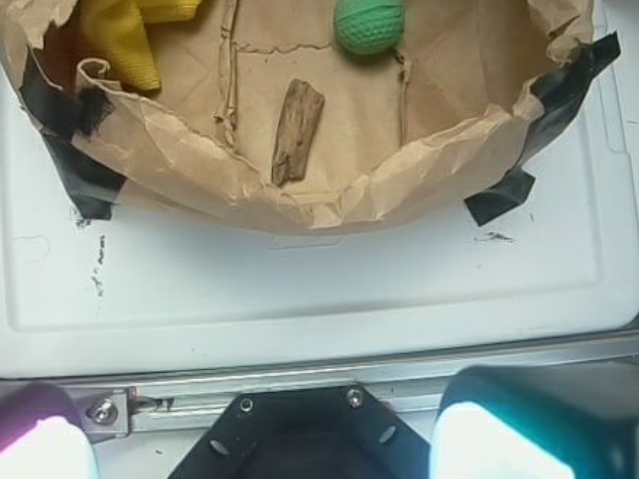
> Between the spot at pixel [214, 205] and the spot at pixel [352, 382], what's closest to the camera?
It's the spot at pixel [214, 205].
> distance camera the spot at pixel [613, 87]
31.5 cm or so.
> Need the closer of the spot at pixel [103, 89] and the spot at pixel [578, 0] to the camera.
The spot at pixel [103, 89] is nearer.
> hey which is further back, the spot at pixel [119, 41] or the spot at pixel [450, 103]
Probably the spot at pixel [450, 103].
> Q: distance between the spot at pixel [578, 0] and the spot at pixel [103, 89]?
18.9 cm
